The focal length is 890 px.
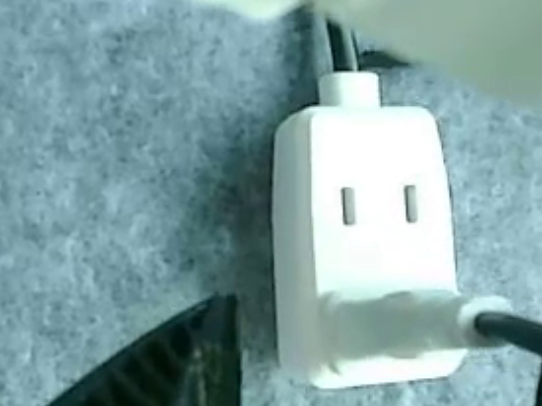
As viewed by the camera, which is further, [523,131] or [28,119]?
[523,131]

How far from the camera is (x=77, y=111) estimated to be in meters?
0.160

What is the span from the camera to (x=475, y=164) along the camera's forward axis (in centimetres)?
18.2

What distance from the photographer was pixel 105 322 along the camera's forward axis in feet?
0.531

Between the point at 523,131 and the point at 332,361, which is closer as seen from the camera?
the point at 332,361

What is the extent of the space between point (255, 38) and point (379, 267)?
0.165 feet

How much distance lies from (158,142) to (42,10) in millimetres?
31

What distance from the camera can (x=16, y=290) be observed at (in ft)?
0.518

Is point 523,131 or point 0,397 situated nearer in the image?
point 0,397

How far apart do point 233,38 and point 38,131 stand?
1.56 inches

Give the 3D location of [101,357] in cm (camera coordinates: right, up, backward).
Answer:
(-3.0, -2.7, -16.2)

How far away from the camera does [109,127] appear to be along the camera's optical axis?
162mm

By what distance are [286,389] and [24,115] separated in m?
0.070

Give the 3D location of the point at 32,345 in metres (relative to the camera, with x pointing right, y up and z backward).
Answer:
(-0.041, -0.025, -0.158)

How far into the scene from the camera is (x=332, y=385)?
0.514ft

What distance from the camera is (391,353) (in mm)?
139

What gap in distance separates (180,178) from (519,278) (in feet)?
0.243

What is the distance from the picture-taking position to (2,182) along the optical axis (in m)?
0.157

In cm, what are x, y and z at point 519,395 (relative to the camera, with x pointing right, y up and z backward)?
(5.1, -3.9, -18.4)

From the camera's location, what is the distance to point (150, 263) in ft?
0.538
